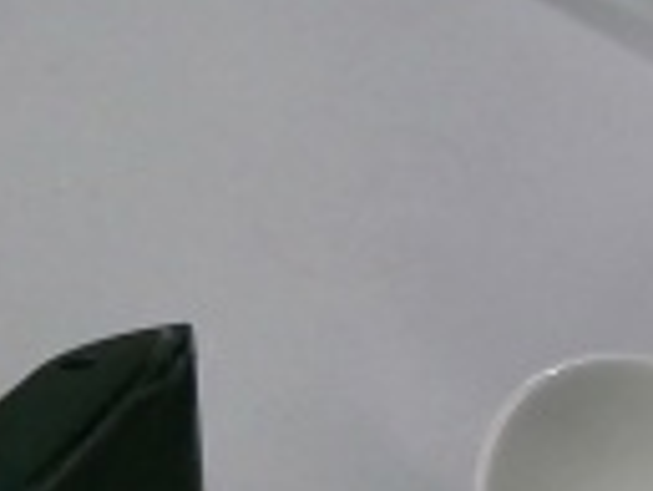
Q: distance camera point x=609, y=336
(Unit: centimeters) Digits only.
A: 16.6
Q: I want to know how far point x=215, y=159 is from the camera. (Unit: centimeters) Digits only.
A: 21.7
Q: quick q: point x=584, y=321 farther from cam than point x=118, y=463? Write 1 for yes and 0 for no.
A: 1
